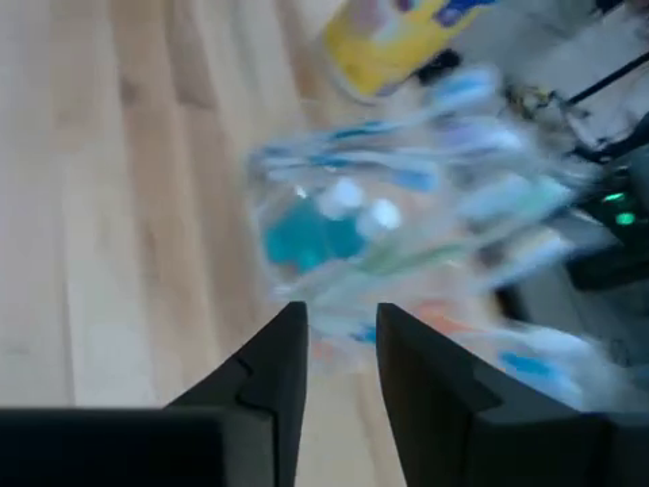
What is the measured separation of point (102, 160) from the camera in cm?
28.9

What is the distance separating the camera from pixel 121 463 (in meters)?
0.036

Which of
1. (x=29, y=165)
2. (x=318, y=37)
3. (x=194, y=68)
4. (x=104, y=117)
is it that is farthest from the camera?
(x=318, y=37)

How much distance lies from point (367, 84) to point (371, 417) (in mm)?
331

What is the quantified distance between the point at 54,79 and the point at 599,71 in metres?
6.102

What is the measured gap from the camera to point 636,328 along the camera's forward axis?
2.880 m

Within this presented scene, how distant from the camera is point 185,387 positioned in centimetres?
26.9

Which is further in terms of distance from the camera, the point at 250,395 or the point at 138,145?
the point at 138,145

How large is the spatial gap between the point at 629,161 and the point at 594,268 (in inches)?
26.26

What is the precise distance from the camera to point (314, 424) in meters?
0.314

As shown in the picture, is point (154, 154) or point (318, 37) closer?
point (154, 154)

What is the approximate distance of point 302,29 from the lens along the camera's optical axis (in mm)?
488

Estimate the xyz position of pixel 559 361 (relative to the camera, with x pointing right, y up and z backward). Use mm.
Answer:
(134, -68, -258)

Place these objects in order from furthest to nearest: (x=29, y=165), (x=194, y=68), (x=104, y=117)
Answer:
(x=194, y=68), (x=104, y=117), (x=29, y=165)

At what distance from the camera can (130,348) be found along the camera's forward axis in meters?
0.257

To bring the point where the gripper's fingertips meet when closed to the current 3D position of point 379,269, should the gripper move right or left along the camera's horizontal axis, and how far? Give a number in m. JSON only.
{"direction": "right", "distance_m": 0.029}

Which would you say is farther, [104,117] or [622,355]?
[622,355]

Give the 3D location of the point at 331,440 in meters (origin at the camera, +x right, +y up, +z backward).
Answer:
(0.005, -0.143, -0.318)

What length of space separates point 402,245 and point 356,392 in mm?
151

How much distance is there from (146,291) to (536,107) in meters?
3.765

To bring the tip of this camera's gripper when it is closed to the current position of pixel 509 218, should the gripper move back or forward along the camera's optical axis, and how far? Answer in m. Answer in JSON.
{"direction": "forward", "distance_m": 0.151}

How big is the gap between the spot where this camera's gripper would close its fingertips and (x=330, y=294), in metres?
0.190

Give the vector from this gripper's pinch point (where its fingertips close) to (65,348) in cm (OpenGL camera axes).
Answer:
(-14.9, -4.0, -12.6)

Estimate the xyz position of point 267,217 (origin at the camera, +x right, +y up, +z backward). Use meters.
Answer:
(-0.046, 0.021, -0.347)

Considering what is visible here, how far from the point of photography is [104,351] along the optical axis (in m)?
0.248

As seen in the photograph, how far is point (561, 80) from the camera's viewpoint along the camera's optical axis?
4.157 meters

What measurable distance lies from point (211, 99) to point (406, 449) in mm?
346
